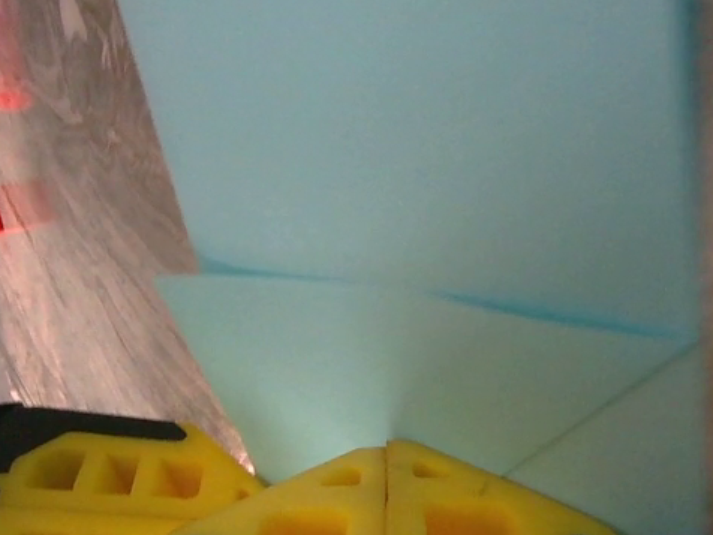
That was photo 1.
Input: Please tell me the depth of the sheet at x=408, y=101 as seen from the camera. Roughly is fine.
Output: ~7 centimeters
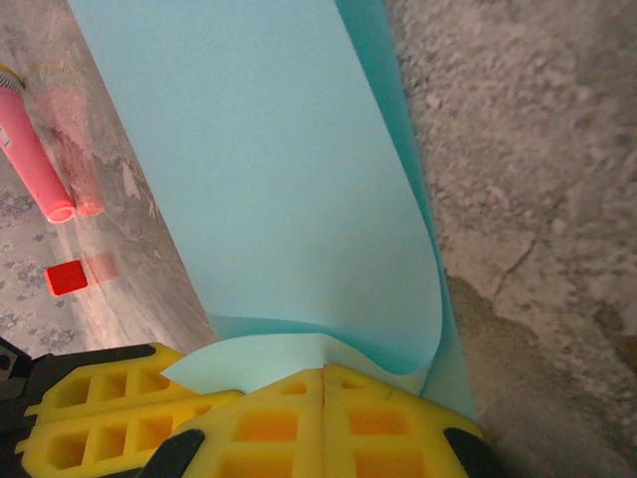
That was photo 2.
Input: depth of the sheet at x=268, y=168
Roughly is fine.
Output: ~9 centimeters
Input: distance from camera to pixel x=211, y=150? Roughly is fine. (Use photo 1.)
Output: ~12 centimeters
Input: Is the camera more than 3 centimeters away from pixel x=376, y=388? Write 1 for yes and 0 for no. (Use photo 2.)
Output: 1
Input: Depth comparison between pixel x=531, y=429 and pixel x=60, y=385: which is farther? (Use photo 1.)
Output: Pixel x=60, y=385
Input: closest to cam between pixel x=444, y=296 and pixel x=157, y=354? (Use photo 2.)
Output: Pixel x=444, y=296
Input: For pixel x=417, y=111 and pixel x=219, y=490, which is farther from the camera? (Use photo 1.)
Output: Pixel x=219, y=490
